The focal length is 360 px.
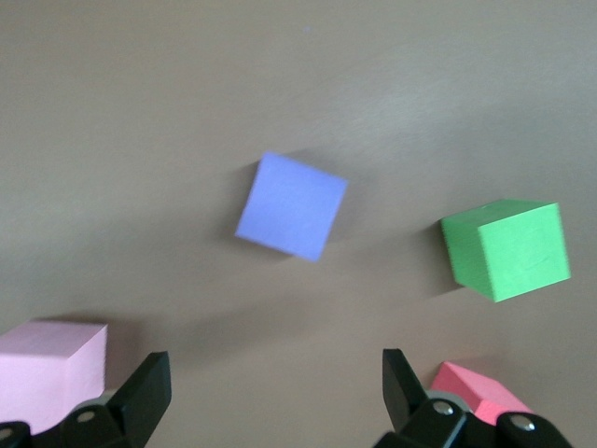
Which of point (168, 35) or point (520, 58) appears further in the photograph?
point (520, 58)

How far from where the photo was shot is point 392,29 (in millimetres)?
294

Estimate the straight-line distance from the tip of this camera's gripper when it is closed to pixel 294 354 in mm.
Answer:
164

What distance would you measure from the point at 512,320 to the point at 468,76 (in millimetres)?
225

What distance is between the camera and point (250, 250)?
305 millimetres

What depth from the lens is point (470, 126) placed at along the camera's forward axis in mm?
310

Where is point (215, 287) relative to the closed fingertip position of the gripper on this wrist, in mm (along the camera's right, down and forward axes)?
(-61, -8, 142)

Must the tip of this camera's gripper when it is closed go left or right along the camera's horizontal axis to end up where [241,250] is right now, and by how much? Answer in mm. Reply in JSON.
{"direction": "left", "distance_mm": 39}

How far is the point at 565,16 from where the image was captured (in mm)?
306

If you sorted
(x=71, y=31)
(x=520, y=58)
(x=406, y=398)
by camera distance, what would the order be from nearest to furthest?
(x=406, y=398) → (x=71, y=31) → (x=520, y=58)

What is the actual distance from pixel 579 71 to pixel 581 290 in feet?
0.652

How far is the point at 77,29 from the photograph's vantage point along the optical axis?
0.898ft

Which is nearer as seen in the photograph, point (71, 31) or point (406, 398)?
point (406, 398)

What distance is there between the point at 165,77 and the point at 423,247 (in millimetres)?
257

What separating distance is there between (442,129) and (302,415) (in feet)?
0.927

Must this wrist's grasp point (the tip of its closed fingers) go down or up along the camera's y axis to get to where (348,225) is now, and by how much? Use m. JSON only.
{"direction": "up", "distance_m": 0.060}

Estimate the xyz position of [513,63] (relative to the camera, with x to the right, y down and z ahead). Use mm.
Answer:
(182, -139, 307)

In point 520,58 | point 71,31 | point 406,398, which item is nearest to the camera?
point 406,398

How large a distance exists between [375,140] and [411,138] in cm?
3.2

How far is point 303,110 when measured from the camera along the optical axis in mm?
296

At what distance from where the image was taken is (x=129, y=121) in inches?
11.21

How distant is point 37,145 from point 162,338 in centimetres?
18.4

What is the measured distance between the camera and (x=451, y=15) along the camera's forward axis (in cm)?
29.7

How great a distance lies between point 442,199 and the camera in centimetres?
31.5

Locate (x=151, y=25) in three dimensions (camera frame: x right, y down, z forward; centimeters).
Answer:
(-11.6, -15.5, 27.8)

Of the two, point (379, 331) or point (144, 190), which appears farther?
point (379, 331)

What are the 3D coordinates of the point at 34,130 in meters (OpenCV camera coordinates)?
(-0.208, -0.074, 0.279)
